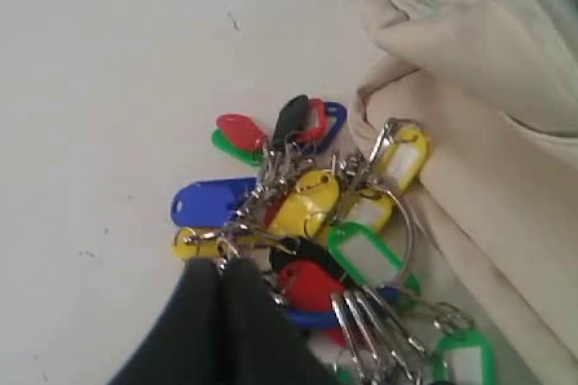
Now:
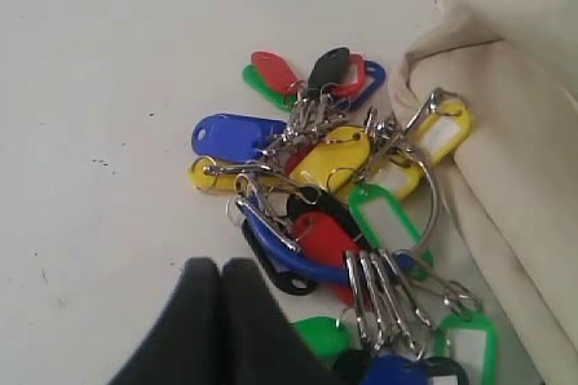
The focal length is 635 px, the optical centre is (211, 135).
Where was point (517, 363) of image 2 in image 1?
[517, 372]
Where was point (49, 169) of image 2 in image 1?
[41, 270]
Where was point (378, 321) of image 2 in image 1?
[373, 357]
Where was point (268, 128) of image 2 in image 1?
[241, 188]
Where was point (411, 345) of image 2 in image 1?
[409, 375]
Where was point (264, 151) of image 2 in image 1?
[238, 212]
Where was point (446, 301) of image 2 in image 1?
[437, 324]
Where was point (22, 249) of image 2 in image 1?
[25, 355]
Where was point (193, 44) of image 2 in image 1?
[161, 120]
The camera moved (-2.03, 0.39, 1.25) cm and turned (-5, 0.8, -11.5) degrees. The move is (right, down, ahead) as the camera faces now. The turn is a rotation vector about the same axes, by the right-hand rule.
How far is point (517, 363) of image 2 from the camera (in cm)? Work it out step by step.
Match in image 1: (517, 372)
Lens distortion: small
With the camera's turn undone = (517, 372) rotated by (5, -0.8, 11.5) degrees = (451, 362)
Disparity in x = 451 - 517 = -66 px
Pixels from centre = 451 - 211 = 240 px
Depth = (focal length · move right - pixels from centre · move ahead) / disparity = (635 · (-2.03) - 240 · 1.25) / (-66) = (-1289.05 - 300) / (-66) = -1589.05 / (-66) = 24.1 cm
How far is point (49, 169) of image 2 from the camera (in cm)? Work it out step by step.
Match in image 1: (41, 270)
Lens distortion: small
With the camera's turn undone = (41, 270) rotated by (5, -0.8, 11.5) degrees = (16, 177)
Disparity in x = 16 - 49 = -33 px
Pixels from centre = 16 - 211 = -195 px
Depth = (focal length · move right - pixels from centre · move ahead) / disparity = (635 · (-2.03) - (-195) · 1.25) / (-33) = (-1289.05 - (-243.75)) / (-33) = -1045.3 / (-33) = 31.7 cm
